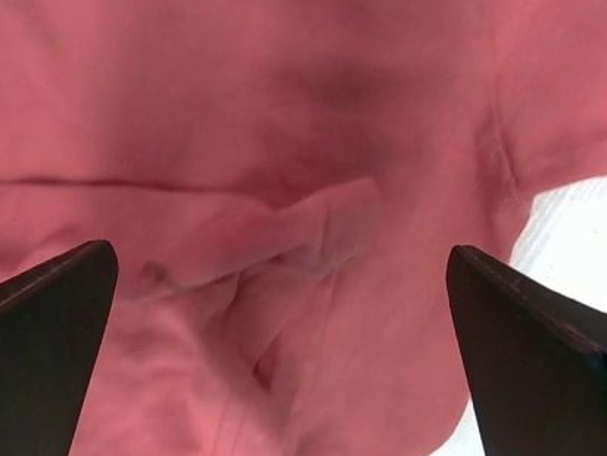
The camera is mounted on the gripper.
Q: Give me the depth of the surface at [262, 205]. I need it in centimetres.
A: About 16.3 centimetres from the camera.
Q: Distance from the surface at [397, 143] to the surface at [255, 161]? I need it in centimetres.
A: ~4.5 centimetres
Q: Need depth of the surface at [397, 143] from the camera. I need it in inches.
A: 7.2 inches or so.
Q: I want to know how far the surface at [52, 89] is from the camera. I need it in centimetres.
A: Roughly 17.0 centimetres.
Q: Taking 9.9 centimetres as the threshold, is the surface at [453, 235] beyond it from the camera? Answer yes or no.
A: yes
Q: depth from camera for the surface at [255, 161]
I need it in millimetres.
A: The camera is 179 millimetres from the surface at [255, 161].
